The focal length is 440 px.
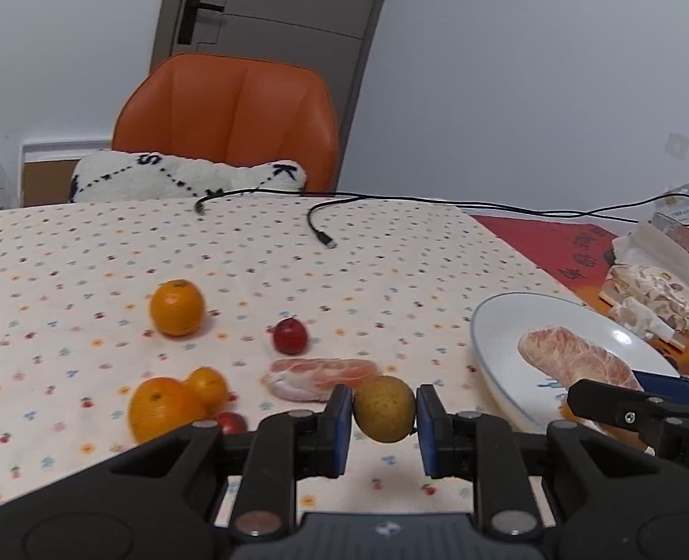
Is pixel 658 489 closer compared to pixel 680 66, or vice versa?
pixel 658 489

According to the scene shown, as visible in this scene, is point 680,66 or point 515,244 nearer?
point 515,244

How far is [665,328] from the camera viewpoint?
0.40 m

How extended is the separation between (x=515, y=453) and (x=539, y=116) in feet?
3.83

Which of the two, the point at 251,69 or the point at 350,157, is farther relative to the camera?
the point at 350,157

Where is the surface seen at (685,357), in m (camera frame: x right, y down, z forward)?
(0.409, 0.093, 0.404)

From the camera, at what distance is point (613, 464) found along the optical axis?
7.4 centimetres

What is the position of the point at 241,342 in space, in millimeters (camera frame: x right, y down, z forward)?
(-72, 42, 294)

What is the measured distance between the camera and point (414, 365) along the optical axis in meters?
0.31

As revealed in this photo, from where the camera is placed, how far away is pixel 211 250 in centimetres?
40.0

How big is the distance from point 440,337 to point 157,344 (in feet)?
0.72

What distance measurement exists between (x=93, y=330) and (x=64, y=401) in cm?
6.9

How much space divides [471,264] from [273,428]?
1.443 ft

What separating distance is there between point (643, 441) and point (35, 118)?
5.914 feet

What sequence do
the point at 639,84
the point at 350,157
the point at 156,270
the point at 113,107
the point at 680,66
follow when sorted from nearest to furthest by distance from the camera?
the point at 156,270
the point at 680,66
the point at 639,84
the point at 113,107
the point at 350,157

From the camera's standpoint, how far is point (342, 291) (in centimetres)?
38.1

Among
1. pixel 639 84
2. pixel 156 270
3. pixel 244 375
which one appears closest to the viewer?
pixel 244 375

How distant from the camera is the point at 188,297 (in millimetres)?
278

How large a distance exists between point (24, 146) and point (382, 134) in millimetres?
1408

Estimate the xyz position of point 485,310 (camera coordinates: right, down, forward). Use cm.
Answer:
(10.9, 2.3, 32.5)

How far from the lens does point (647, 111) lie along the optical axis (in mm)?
760

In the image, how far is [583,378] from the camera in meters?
0.19

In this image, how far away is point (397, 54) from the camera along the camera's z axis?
1.54 metres
